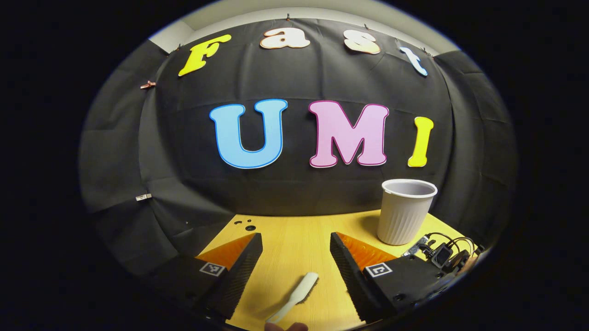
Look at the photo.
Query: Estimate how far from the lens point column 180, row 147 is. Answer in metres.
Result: 0.496 metres.
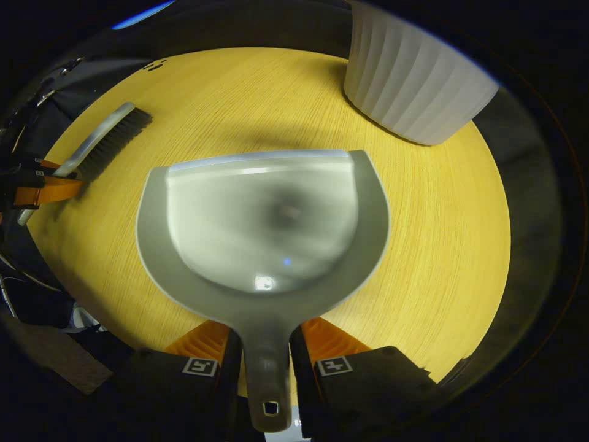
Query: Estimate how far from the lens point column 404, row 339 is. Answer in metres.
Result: 0.141 metres.
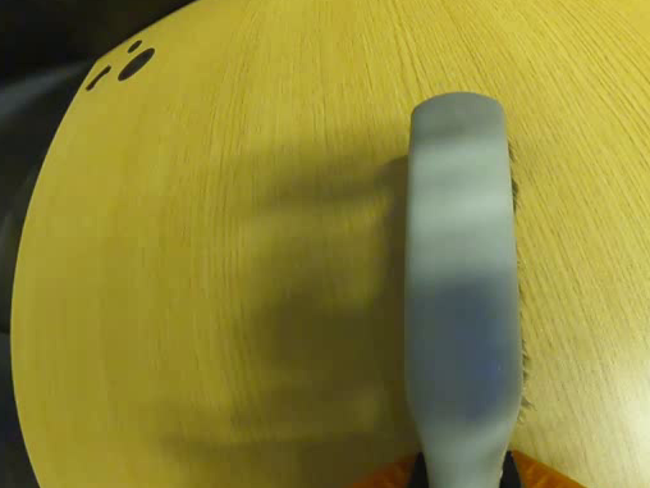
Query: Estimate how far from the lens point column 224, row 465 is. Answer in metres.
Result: 0.175 metres.
